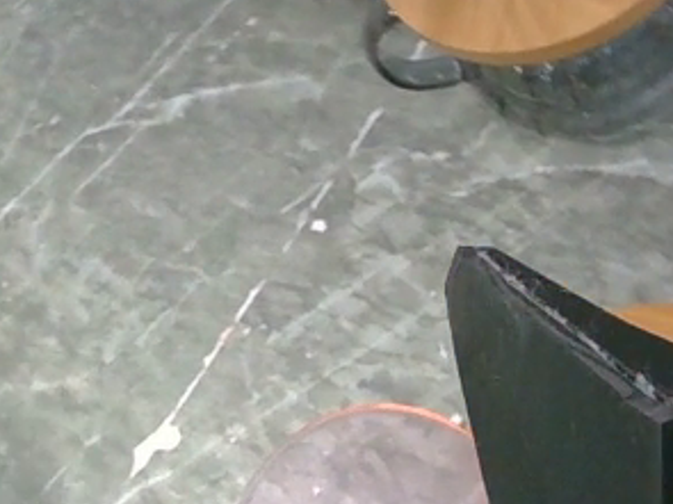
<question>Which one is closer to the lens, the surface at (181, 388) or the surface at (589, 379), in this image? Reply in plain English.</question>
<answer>Of the surface at (181, 388) and the surface at (589, 379), the lower depth value goes to the surface at (589, 379).</answer>
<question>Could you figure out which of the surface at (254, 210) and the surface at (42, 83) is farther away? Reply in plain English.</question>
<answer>Comparing how far the surface at (254, 210) and the surface at (42, 83) are from the camera, the farther is the surface at (42, 83).</answer>
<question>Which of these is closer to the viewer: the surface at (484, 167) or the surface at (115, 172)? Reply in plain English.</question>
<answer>Measured from the camera, the closer of the surface at (484, 167) and the surface at (115, 172) is the surface at (484, 167).</answer>
